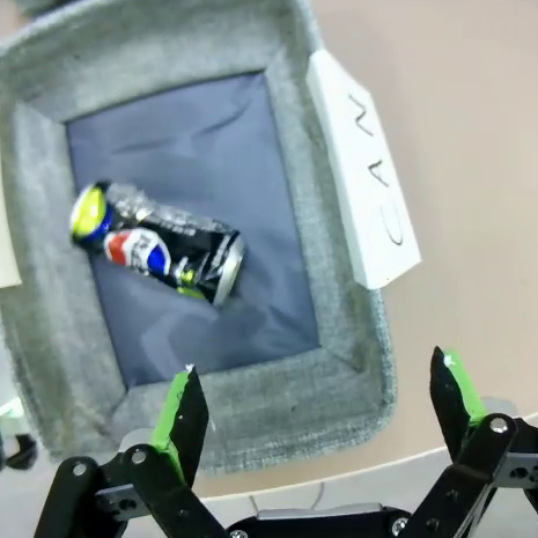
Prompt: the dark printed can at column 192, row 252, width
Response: 1.9in

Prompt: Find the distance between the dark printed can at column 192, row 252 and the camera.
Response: 10.4in

